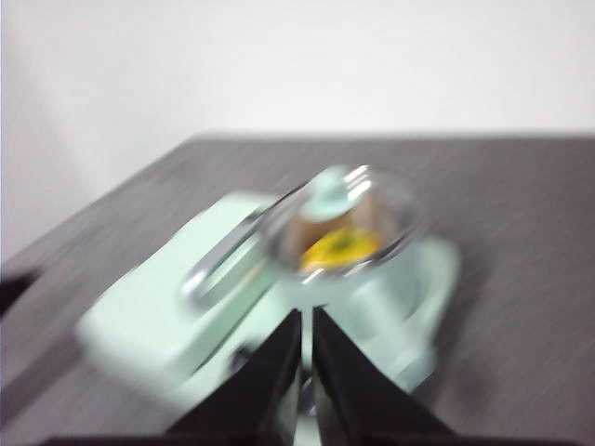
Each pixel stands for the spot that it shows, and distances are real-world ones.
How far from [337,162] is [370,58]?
20.4 cm

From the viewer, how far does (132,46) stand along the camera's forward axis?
1081mm

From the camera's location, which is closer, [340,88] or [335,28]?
[335,28]

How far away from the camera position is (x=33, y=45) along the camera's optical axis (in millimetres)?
1242

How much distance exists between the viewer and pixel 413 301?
1.299ft

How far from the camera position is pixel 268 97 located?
3.188 feet

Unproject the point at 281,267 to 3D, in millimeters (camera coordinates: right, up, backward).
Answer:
(-21, -40, -368)

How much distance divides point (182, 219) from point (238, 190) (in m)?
0.123

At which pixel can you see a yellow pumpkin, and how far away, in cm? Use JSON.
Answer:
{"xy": [339, 245], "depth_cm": 42.8}

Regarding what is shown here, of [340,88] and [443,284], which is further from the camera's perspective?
[340,88]

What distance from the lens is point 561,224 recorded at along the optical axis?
52.9 cm

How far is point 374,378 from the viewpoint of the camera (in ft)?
0.270

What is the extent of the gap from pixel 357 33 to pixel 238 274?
21.60 inches

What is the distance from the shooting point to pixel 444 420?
365mm

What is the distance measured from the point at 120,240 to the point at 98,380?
33.0 cm

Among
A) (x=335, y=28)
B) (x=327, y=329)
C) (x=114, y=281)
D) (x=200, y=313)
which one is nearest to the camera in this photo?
(x=327, y=329)

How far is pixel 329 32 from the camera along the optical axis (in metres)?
0.807

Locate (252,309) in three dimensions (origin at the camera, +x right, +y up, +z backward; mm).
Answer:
(-57, -96, -455)
